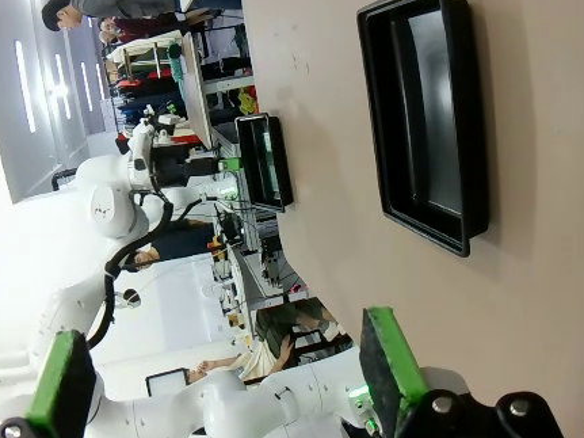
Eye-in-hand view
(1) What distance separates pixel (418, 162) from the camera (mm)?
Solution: About 421 mm.
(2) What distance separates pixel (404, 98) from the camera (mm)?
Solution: About 415 mm.
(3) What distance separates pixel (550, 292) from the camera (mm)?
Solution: About 291 mm.
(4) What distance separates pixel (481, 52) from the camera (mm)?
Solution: About 307 mm.
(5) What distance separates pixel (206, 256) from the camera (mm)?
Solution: About 2898 mm.
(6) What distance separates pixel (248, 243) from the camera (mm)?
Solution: About 2738 mm.
